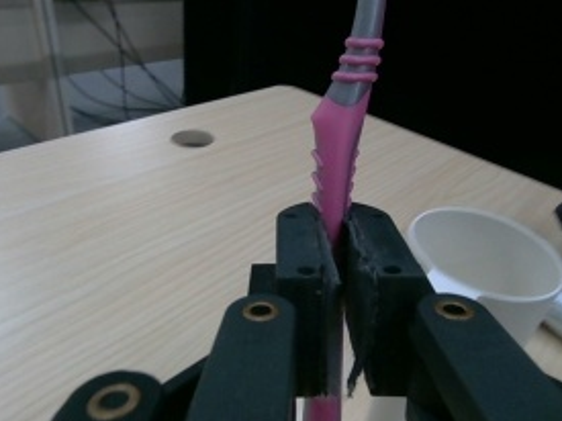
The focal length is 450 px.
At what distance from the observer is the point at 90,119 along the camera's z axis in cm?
180.2

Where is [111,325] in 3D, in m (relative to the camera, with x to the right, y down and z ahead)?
(-0.105, 0.072, 0.279)

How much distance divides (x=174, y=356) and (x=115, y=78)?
169.2cm

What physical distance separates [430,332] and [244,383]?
0.092ft

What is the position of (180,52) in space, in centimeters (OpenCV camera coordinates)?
(-40.5, -64.4, 180.9)

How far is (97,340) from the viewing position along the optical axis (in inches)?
10.61

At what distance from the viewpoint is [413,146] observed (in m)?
0.56

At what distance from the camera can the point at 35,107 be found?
1690 millimetres

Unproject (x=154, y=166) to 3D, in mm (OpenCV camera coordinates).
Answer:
(-128, -45, 453)

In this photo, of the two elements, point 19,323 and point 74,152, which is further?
point 74,152

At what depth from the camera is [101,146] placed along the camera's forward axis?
1.572ft

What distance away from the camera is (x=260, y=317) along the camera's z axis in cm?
6.9

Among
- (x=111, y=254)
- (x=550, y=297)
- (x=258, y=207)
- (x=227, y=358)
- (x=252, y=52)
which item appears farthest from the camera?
(x=252, y=52)

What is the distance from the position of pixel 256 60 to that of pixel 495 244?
47.18 inches

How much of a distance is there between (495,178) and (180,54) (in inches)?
62.34

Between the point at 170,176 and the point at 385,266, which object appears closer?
the point at 385,266

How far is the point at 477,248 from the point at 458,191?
23.8 centimetres

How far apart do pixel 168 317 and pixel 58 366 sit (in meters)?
0.07

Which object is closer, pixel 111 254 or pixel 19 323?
pixel 19 323

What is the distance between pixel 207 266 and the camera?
33.3 centimetres

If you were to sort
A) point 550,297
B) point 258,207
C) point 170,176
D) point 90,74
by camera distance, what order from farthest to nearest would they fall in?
point 90,74 > point 170,176 > point 258,207 > point 550,297

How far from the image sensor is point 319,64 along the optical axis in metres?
1.18

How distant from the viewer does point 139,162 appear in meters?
0.46
